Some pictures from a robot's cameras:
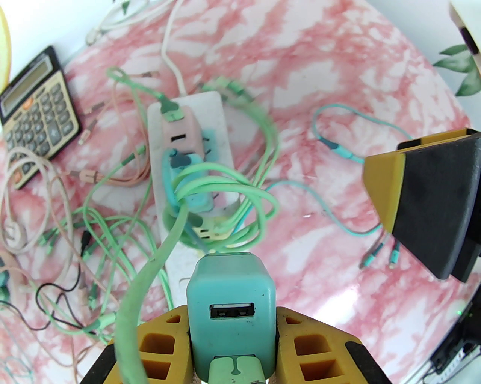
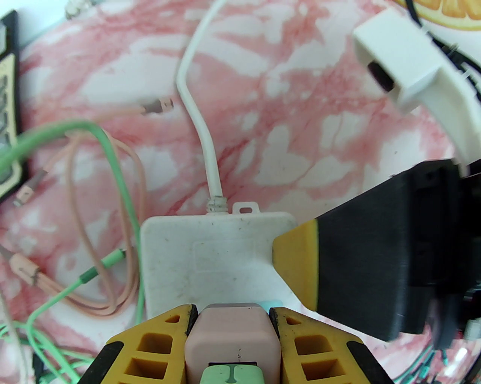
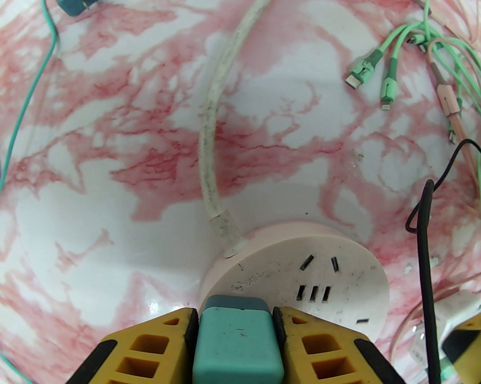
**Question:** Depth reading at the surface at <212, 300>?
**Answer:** about 9.4 cm

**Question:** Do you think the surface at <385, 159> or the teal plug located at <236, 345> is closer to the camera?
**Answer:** the teal plug located at <236, 345>

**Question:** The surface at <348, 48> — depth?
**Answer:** about 12.0 cm

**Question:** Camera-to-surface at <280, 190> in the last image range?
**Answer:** about 12.6 cm

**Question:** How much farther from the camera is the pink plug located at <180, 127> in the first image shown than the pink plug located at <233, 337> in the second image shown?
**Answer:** 13.1 cm

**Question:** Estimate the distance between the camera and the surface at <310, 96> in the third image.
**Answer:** about 12.3 cm

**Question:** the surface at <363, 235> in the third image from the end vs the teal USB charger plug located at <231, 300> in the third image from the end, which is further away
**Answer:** the surface at <363, 235> in the third image from the end

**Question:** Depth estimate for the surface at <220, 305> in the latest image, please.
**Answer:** about 8.8 cm

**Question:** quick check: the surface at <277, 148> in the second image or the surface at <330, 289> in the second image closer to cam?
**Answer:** the surface at <330, 289> in the second image

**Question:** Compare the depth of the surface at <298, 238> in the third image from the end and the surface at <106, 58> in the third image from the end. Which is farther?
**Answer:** the surface at <106, 58> in the third image from the end

